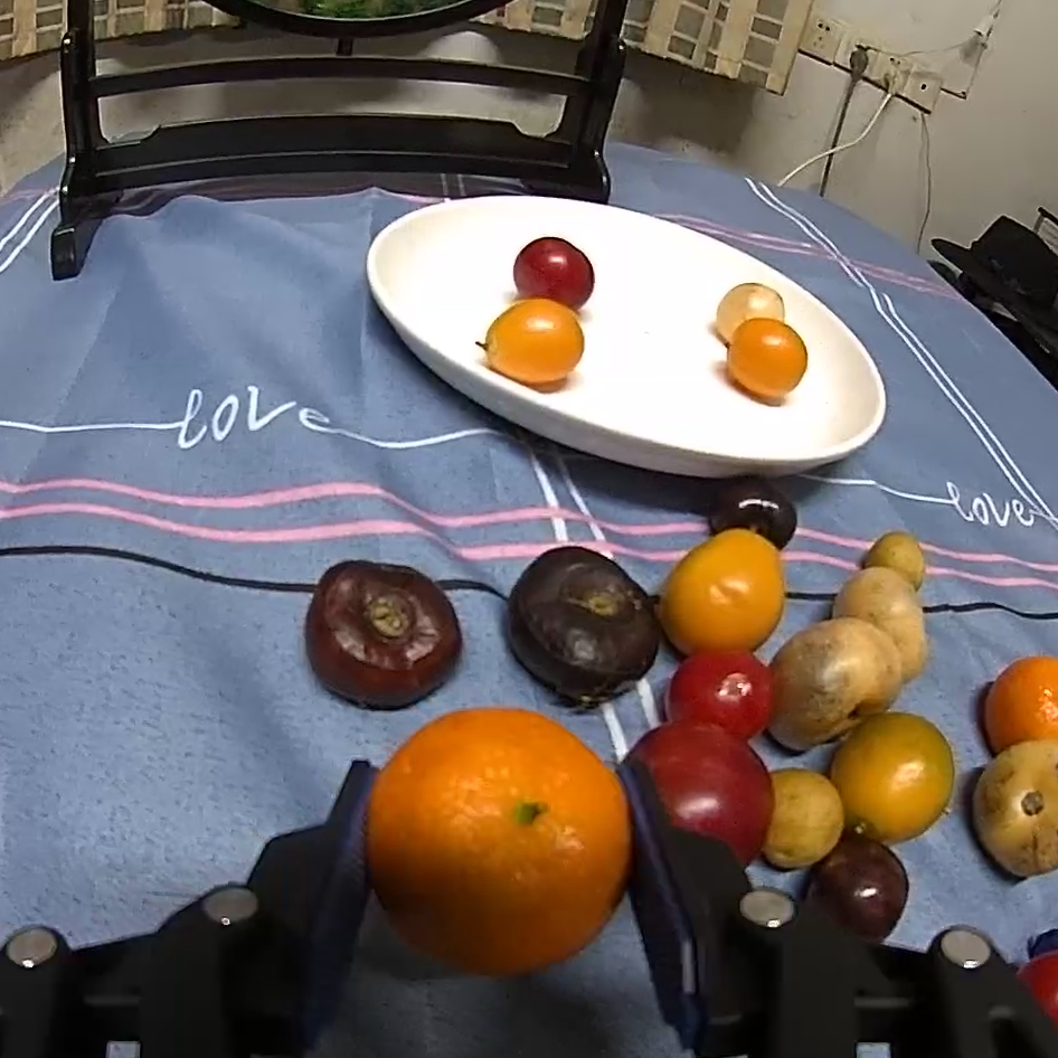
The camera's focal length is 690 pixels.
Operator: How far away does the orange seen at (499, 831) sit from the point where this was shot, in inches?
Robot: Roughly 3.6 in
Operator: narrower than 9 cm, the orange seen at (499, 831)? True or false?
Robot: True
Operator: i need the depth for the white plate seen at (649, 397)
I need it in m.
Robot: Roughly 0.290 m
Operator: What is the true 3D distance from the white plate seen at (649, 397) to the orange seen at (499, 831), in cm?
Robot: Roughly 24.2 cm
